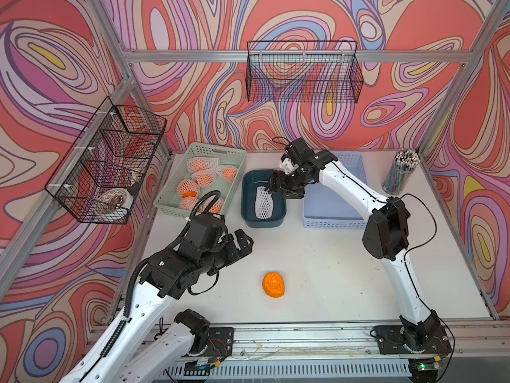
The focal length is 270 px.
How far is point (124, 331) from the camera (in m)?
0.421
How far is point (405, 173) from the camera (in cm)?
98.0
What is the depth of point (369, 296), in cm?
83.3
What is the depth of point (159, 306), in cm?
44.4
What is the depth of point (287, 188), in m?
0.829
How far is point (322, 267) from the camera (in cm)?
88.8
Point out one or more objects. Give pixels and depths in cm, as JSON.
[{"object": "netted orange back right", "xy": [228, 172], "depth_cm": 107.1}, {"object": "item in left wire basket", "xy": [115, 202], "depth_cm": 71.5}, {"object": "netted orange left middle", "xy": [186, 185], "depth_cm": 101.0}, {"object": "cup of pencils", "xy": [405, 161], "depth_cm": 94.1}]
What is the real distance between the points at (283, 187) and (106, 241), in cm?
59.3
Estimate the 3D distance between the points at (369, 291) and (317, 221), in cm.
27.1
